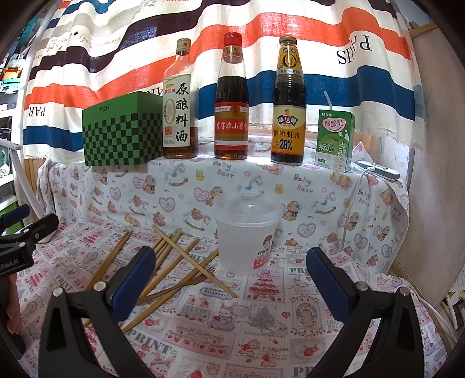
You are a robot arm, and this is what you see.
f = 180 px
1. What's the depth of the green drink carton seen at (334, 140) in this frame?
26 centimetres.
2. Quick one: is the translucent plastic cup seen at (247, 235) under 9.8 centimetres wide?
Yes.
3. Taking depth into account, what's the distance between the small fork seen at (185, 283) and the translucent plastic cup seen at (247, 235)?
11 centimetres.
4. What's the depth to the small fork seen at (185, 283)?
21 centimetres.
